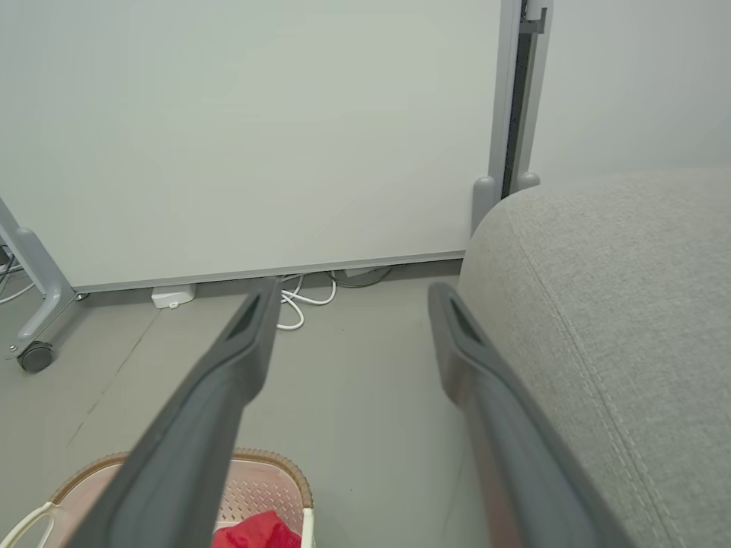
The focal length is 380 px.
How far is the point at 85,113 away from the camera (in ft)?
1.976

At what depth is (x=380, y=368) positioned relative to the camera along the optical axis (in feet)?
2.163

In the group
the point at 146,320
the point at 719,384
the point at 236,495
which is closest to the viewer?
the point at 719,384

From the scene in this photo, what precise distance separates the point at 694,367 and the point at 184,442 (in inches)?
9.93

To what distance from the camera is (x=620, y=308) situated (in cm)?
24.4

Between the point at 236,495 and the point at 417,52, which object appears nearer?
the point at 236,495

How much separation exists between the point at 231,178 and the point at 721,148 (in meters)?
0.897

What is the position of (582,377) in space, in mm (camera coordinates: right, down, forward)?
(133, 64, 227)

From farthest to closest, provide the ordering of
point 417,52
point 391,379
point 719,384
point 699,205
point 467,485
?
point 391,379 > point 417,52 > point 467,485 > point 699,205 > point 719,384

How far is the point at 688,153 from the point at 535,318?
64.3 centimetres

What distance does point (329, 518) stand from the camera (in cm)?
47.3

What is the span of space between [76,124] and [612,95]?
0.912 meters

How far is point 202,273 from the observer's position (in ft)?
2.658

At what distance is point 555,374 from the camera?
245mm

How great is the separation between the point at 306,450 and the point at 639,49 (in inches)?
31.49

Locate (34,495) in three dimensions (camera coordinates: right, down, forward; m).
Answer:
(-0.502, 0.337, 0.521)

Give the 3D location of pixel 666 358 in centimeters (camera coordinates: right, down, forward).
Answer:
(17.1, 4.8, 20.8)

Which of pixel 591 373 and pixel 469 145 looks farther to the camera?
pixel 469 145

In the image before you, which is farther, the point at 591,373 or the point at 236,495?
the point at 236,495

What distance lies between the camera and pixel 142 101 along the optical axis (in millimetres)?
595

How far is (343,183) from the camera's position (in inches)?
27.13

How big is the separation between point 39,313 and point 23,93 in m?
0.446

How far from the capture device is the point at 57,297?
793 millimetres
